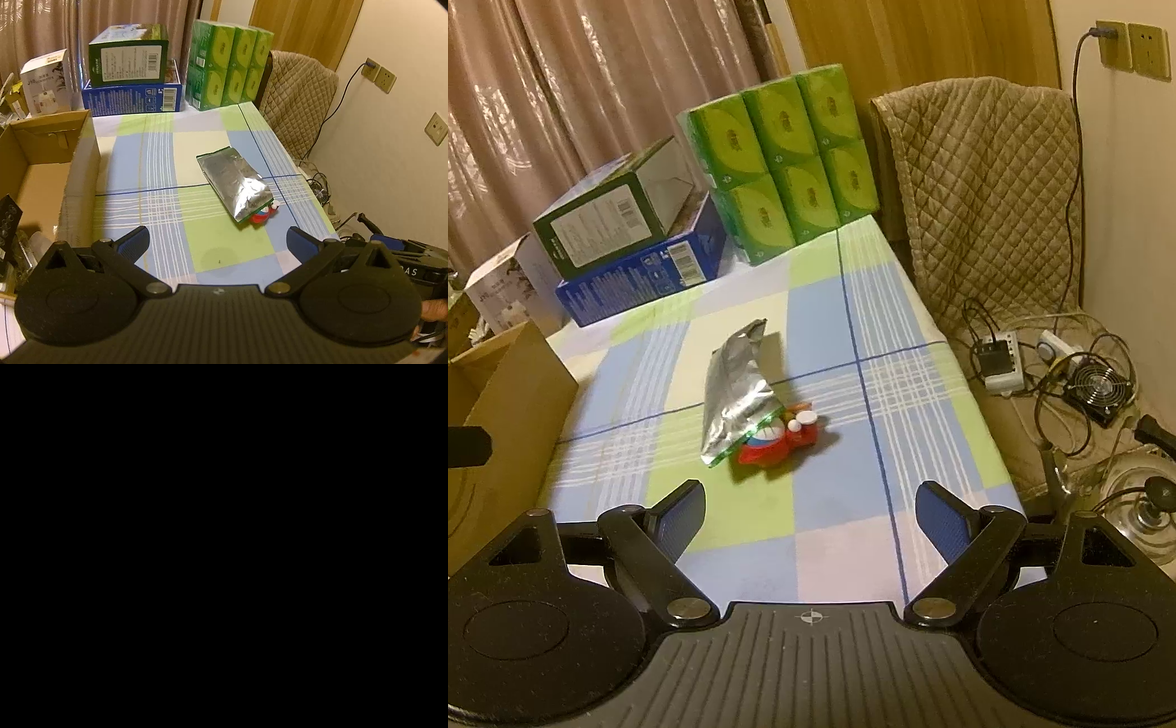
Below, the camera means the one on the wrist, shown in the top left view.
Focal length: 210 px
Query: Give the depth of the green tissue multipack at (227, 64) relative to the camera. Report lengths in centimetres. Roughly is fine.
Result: around 53 cm
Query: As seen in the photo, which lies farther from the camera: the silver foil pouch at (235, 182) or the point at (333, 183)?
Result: the point at (333, 183)
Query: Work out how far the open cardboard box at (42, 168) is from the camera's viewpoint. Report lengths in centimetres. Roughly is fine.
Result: around 35 cm
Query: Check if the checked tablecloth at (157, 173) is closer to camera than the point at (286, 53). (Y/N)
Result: Y
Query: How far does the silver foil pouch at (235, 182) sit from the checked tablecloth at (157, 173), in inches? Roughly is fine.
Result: around 7 in
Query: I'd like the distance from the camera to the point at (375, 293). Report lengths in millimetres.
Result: around 44 mm
